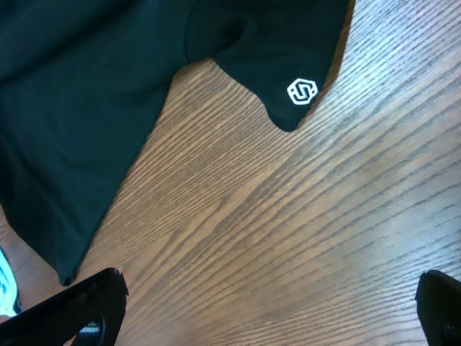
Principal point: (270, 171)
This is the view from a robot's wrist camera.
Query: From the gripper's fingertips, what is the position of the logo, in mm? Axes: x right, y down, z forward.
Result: (20, -85, 99)
